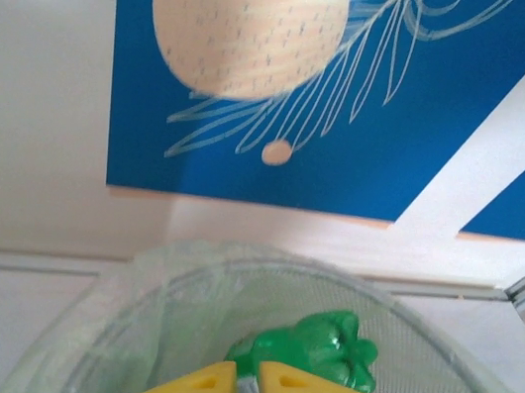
(1) Tell the distance of the fingers tips to the green bottle at (321, 345).
Solution: About 166 millimetres
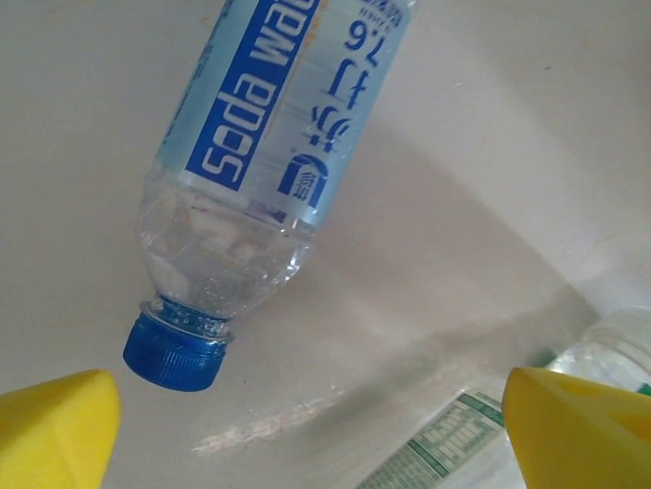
(2) Tell the distance of the fingers tips to the green label at (468, 424).
Solution: About 89 millimetres
